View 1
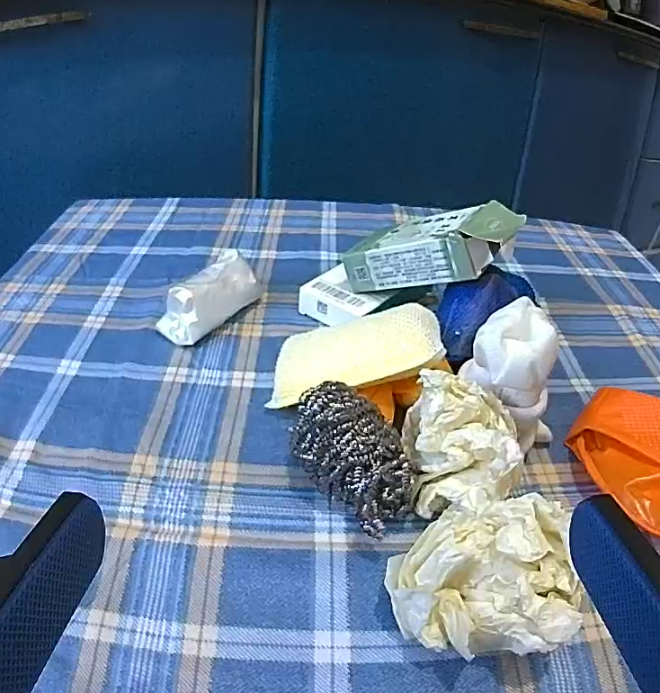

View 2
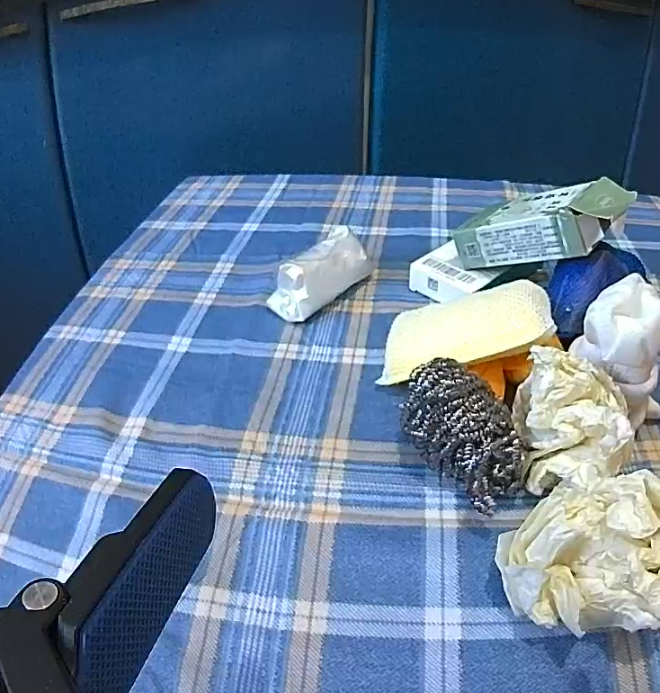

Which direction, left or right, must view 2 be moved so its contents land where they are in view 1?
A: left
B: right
A: left
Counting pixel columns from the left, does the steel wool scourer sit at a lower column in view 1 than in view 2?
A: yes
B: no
A: yes
